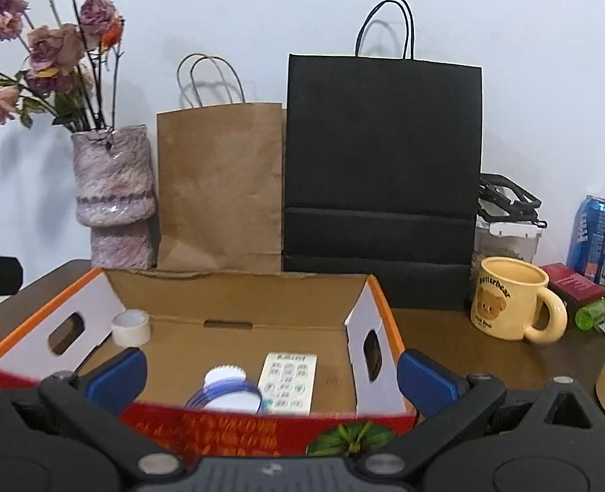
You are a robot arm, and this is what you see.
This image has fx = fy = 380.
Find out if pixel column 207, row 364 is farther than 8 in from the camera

Yes

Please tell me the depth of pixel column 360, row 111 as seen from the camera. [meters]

0.458 m

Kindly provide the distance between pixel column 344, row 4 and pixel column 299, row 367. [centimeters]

51.6 cm

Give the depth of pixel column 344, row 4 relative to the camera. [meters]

0.506 m

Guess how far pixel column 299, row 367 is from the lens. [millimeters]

336 mm

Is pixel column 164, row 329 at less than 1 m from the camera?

Yes

